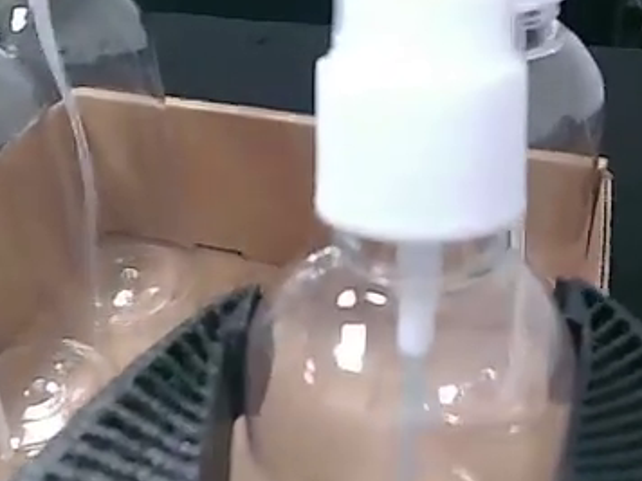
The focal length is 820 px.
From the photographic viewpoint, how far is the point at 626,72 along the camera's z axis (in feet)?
1.110

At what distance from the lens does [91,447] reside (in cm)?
9.8

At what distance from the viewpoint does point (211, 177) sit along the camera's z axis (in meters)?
0.264

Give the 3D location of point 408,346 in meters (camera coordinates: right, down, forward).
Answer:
(0.011, 0.013, 0.105)

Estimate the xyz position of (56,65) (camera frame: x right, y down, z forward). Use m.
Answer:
(-0.065, -0.043, 0.203)

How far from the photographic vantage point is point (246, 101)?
35.3cm

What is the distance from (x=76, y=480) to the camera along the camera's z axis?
93 millimetres

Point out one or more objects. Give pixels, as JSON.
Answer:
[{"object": "clear plastic bottle", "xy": [401, 372]}]

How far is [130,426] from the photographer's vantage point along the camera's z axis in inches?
3.95

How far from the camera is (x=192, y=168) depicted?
26.4 centimetres

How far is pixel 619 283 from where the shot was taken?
9.76 inches
